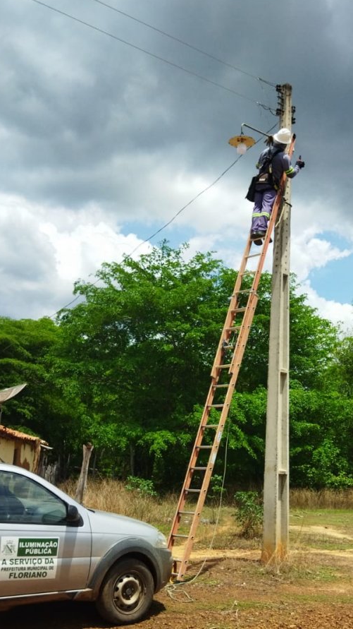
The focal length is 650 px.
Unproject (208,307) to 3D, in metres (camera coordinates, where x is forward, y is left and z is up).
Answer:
(25.71, -1.26, 0.25)

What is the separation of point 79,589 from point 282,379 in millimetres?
5720

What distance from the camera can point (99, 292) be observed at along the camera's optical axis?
26.4 metres

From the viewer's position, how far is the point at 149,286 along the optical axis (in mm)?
25436

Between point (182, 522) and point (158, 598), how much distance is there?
980cm

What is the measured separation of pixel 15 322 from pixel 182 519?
19.0 m

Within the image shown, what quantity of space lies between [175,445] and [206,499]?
263 centimetres

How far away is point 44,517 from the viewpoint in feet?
20.9

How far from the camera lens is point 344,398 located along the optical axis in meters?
28.5

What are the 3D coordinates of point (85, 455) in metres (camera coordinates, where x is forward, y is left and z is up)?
(14.60, 2.07, -3.20)

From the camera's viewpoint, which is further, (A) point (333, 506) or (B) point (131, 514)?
(A) point (333, 506)

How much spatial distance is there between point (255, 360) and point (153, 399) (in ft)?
15.0

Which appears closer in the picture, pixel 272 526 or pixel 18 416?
pixel 272 526

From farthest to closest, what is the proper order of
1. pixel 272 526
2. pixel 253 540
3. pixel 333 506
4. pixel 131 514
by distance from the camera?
pixel 333 506
pixel 131 514
pixel 253 540
pixel 272 526

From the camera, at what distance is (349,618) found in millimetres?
7522

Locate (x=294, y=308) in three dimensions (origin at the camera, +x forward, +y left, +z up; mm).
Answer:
(28241, -5068, 215)

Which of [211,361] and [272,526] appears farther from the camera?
[211,361]

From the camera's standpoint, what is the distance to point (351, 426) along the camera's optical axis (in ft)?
96.4

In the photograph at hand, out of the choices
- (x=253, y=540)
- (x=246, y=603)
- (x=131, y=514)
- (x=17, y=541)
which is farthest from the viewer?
(x=131, y=514)

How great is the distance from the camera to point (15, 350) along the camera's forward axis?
30.4 meters

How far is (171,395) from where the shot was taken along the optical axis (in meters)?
25.6

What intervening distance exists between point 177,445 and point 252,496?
36.1 ft

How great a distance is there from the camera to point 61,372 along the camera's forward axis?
86.9 feet
